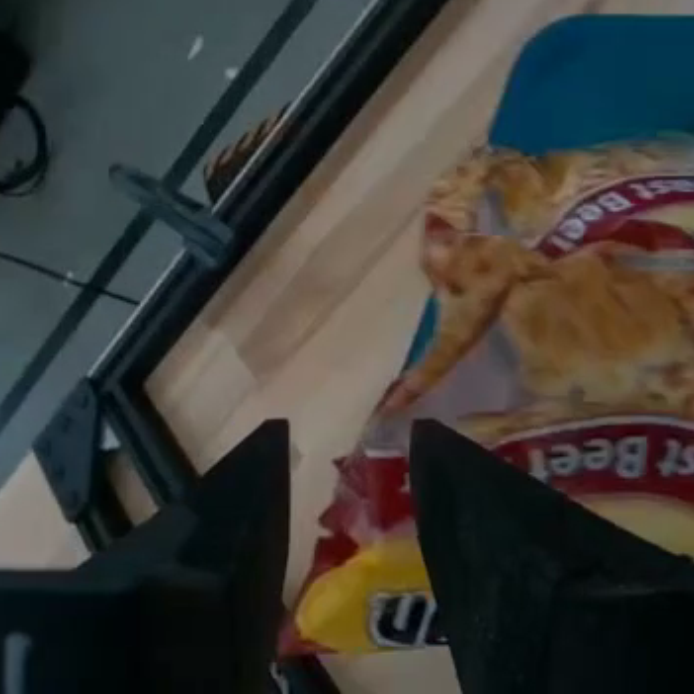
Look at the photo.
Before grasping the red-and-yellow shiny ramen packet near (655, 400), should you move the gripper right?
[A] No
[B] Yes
[B] Yes
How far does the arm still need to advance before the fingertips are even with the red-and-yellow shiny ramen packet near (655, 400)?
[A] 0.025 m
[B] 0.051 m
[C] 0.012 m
[B] 0.051 m
